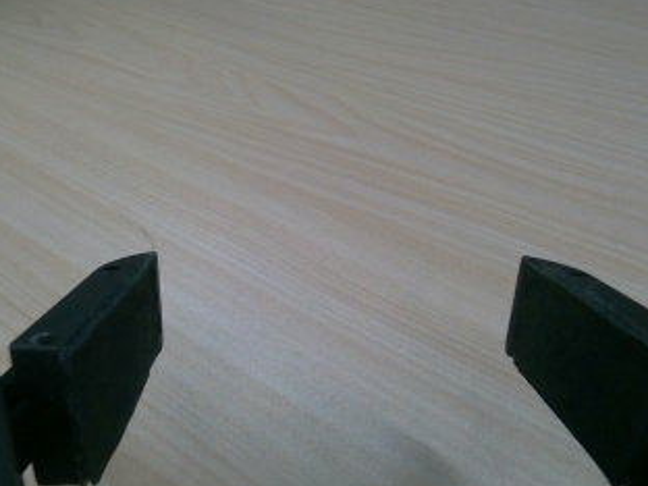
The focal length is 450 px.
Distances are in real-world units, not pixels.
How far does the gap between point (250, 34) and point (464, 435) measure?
272 mm

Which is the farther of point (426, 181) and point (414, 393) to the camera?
point (426, 181)

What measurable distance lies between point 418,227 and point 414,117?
0.08m

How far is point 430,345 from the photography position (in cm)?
14.4

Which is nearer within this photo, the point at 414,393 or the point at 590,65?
the point at 414,393

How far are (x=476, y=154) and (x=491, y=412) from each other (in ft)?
0.41

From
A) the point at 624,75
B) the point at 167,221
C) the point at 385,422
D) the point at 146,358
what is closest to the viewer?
the point at 146,358

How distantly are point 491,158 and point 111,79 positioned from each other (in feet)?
0.68

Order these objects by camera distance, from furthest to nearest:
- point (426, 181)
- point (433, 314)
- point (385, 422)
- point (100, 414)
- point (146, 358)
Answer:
point (426, 181), point (433, 314), point (385, 422), point (146, 358), point (100, 414)

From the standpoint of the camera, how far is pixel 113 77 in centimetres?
24.7

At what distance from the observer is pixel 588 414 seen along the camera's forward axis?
77 mm

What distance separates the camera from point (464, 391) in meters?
0.13

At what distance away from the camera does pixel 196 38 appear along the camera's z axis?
0.29 metres

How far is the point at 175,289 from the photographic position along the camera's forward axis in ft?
0.49

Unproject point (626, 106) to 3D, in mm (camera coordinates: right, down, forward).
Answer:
(163, -74, 257)

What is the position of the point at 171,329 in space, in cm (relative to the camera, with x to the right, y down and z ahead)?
(-4.9, 2.7, 14.0)

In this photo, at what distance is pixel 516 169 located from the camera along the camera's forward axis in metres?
0.21

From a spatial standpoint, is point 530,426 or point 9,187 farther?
point 9,187

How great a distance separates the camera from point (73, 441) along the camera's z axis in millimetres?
63

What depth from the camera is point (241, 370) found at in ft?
0.43

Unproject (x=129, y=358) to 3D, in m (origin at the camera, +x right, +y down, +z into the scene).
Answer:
(-0.036, 0.022, 0.082)

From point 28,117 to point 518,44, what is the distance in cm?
29.9

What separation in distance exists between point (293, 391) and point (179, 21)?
0.28 m
